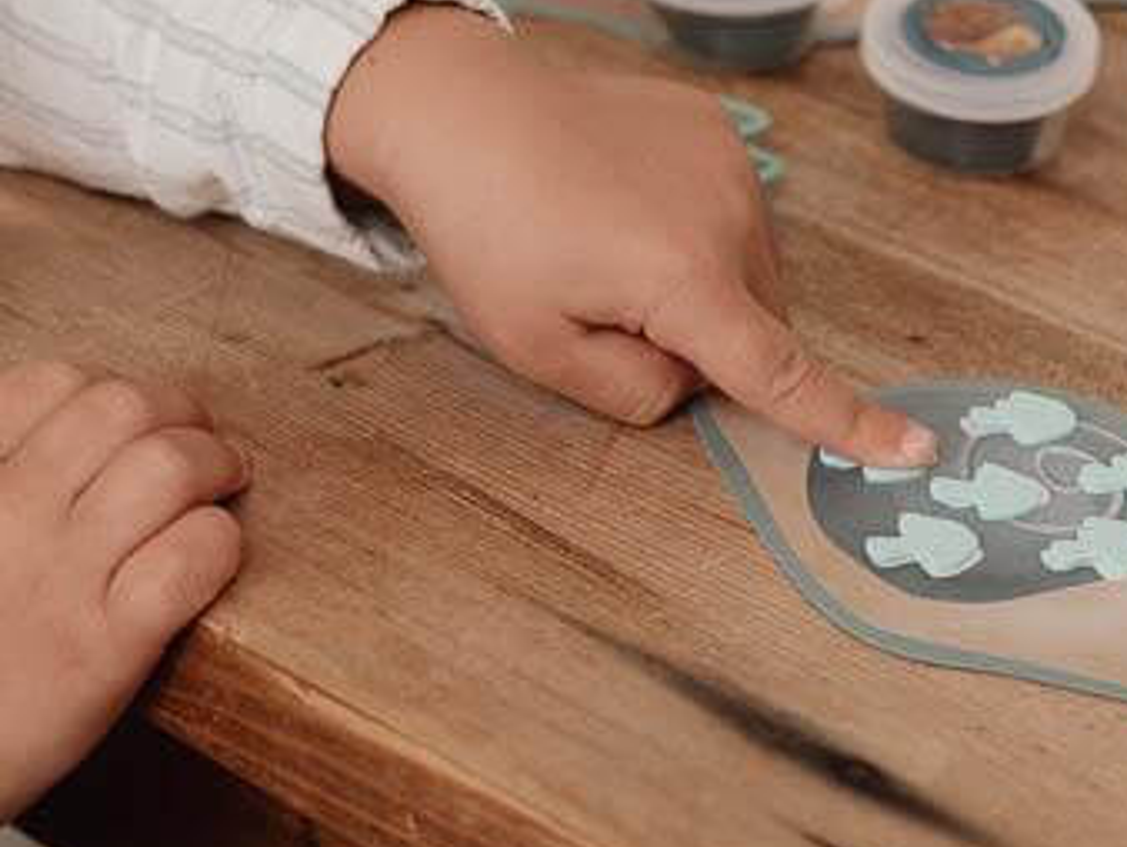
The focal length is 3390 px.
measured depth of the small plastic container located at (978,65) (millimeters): 791
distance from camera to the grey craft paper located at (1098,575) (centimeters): 68.9
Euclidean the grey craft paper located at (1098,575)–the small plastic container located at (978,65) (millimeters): 158
